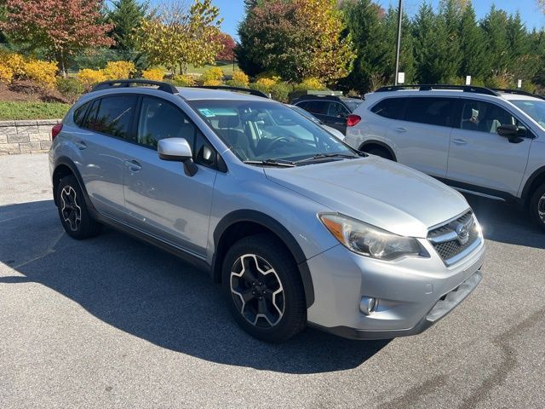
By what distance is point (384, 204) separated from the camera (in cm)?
306

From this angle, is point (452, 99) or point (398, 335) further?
point (452, 99)

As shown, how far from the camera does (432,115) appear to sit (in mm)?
7203

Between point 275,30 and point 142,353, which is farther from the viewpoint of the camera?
point 275,30

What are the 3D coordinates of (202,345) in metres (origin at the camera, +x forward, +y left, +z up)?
(3.30, 0.48, -0.97)

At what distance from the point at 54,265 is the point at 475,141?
5.49 m

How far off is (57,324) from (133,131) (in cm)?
180

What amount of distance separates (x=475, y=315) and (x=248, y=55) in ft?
79.0

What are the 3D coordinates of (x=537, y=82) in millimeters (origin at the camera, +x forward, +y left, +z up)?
(39625, -21987, 10129)

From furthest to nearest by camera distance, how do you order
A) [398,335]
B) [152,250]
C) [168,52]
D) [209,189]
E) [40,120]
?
[168,52] → [40,120] → [152,250] → [209,189] → [398,335]

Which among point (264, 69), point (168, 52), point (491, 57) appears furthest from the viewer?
point (491, 57)

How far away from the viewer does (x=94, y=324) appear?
11.6ft

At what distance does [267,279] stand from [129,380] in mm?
1052

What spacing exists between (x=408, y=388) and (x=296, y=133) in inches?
90.8

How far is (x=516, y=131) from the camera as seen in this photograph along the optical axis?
20.1ft

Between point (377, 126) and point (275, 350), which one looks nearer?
point (275, 350)

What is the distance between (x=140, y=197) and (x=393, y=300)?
2.37 meters

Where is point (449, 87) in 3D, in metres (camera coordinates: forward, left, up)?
(7.22, -2.67, 1.77)

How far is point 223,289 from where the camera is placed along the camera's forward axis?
353 cm

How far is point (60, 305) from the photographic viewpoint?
12.6 ft

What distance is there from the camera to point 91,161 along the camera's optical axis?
4754 millimetres

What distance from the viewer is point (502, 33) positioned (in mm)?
36312

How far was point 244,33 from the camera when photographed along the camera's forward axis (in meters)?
26.3
